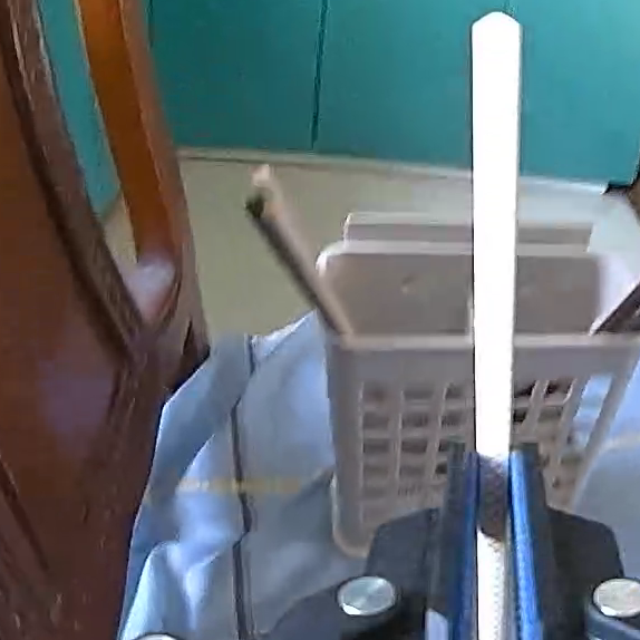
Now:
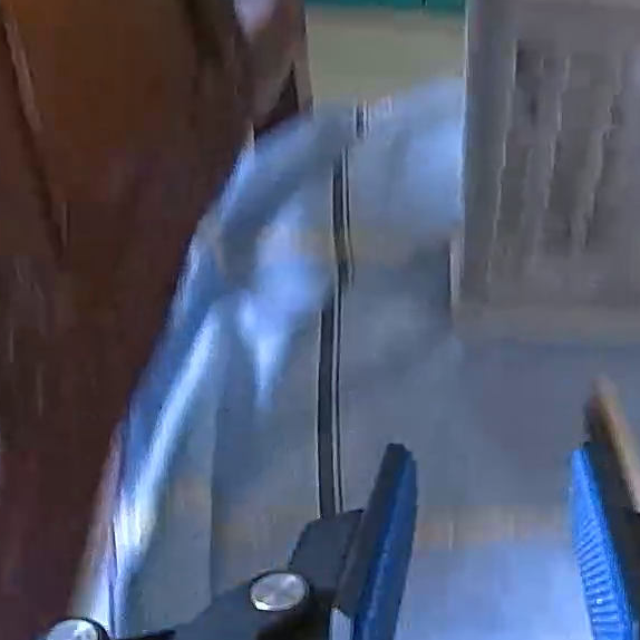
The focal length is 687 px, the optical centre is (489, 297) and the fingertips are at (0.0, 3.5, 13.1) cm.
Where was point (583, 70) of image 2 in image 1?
[415, 400]
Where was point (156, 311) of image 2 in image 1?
[117, 589]
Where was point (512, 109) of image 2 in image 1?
[363, 424]
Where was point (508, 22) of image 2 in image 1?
[355, 369]
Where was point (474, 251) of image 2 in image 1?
[346, 505]
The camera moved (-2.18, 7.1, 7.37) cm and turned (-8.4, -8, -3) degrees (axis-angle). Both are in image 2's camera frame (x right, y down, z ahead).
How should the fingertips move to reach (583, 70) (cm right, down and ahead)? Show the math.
Match in image 1: (415, 400)
Lens distortion: small
Without the rotation = (415, 400) rotated by (8.4, 8, 3) degrees = (509, 297)
Shift in y = 297 - 70 = 227 px
Pixels from centre = 297 - 297 = 0 px
Depth = (focal length * move down - pixels from centre * move ahead) / shift = (687 * 7.1 - 0 * 7.37) / 227 = (4877.7 - 0) / 227 = 4877.7 / 227 = 21.5 cm
Right of the camera ≈ 3.1 cm
Down from the camera ≈ -7.4 cm
Offset = (right, down, depth) - fingertips = (3.1, -7.4, 21.5) - (0.0, 3.5, 13.1) = (3.1, -10.9, 8.4) cm
Would closing now pinch that exact spot? no
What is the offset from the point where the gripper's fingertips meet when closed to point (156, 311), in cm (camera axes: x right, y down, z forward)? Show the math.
Match in image 1: (117, 589)
Lens distortion: too large to triangulate
Depth by eye ≈ 19.4 cm
Right of the camera ≈ -10.2 cm
Down from the camera ≈ 0.4 cm
Offset = (right, down, depth) - fingertips = (-10.2, 0.4, 19.4) - (0.0, 3.5, 13.1) = (-10.2, -3.1, 6.3) cm
Would closing now pinch that exact spot? no
